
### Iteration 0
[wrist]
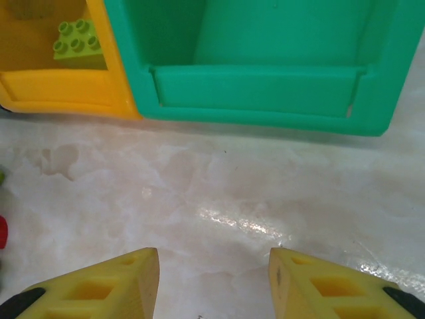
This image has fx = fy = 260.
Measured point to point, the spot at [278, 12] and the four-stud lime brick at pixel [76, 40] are 145 mm apart.

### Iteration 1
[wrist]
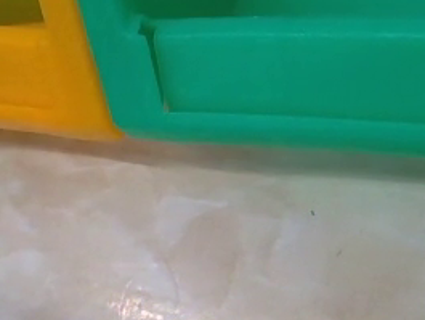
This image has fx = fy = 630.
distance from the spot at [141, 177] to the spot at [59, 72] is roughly 43 mm
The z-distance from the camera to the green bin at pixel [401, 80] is 123 mm.
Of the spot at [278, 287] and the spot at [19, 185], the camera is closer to the spot at [278, 287].
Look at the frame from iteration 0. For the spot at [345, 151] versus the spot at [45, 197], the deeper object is the spot at [45, 197].
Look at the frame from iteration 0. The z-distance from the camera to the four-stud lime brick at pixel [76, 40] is 191 mm.

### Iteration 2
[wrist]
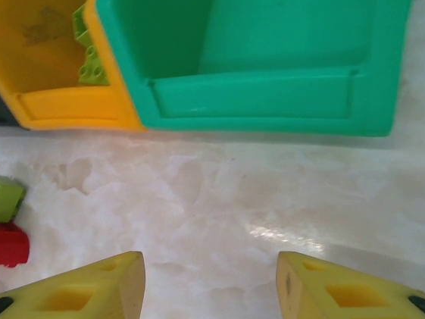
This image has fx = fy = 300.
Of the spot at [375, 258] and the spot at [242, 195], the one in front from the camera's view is the spot at [375, 258].
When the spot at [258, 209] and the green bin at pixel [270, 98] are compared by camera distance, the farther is the spot at [258, 209].

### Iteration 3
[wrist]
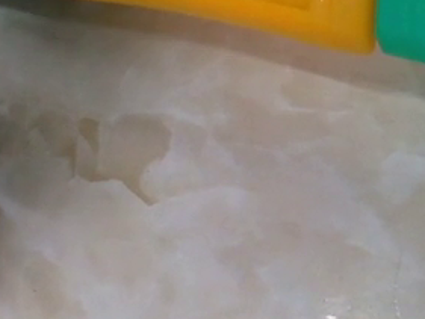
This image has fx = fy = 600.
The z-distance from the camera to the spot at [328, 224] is 159 mm.
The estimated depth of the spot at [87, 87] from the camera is 221 mm.
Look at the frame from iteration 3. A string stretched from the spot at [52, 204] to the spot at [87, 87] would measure 44 mm.

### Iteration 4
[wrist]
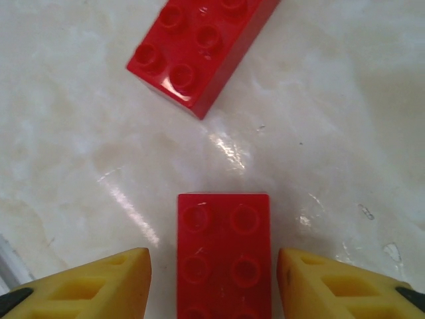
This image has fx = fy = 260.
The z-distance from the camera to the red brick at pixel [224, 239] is 86 mm.
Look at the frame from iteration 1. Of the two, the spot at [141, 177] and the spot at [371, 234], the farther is the spot at [141, 177].

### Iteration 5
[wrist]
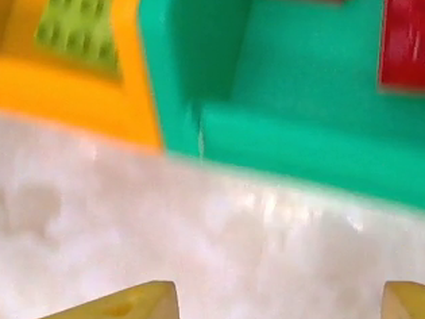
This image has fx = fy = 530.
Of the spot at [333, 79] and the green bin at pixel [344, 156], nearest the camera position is the green bin at pixel [344, 156].
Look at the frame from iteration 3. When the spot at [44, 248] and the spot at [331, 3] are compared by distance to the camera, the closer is the spot at [331, 3].
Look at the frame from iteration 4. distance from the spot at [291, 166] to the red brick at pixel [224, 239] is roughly 39 mm
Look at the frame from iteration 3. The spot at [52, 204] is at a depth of 210 mm.
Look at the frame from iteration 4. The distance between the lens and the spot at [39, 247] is 121 mm.
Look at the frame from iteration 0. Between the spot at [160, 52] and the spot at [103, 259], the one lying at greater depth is the spot at [103, 259].
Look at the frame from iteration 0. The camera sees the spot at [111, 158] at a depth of 186 mm.
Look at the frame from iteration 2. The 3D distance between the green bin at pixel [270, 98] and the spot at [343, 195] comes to 59 mm.
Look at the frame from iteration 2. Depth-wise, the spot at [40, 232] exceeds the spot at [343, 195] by 93 mm.
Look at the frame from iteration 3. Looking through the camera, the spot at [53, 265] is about 200 mm away.
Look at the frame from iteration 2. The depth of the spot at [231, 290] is 154 mm.
